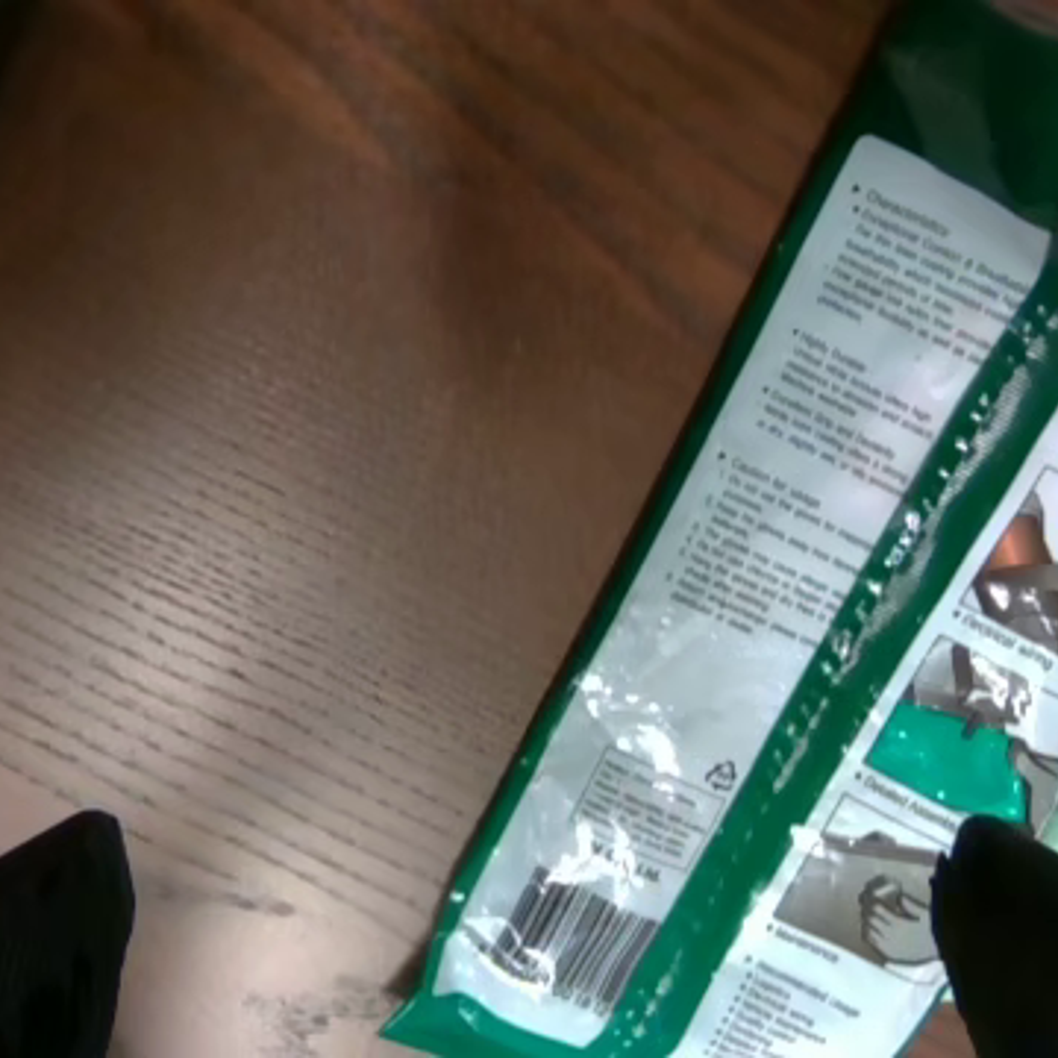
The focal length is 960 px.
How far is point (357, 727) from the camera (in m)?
0.247
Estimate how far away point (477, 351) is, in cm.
22.8
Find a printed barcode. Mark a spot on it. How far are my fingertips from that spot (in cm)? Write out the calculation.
Where the fingertips would meet: pixel (518, 868), depth ≈ 9.5 cm
Printed barcode: pixel (574, 941), depth ≈ 25.1 cm
Ahead = object depth − fingertip depth = 25.1 − 9.5 = 15.6 cm
Right of the fingertips ≈ 1.3 cm
Down from the fingertips ≈ 7.5 cm
Distance = √(ahead² + right² + down²) = √(15.6² + 1.3² + 7.5²) = 17.4 cm
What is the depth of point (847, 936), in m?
0.250
